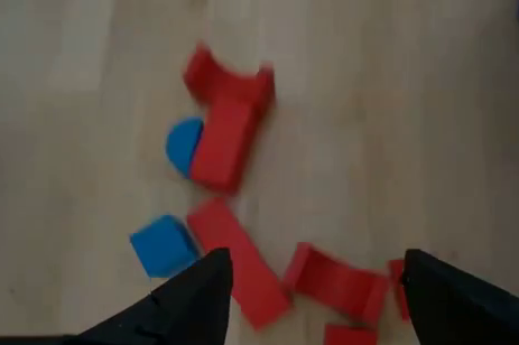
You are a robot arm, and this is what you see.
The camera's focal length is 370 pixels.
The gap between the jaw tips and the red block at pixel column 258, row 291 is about 134 millimeters.
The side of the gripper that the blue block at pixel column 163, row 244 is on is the left.
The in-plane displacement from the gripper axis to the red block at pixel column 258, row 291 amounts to 24 millimeters to the left and 81 millimeters down.
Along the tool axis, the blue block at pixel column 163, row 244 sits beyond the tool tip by 112 millimeters.
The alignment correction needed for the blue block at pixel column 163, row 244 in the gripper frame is 84 millimeters to the left and 51 millimeters down.
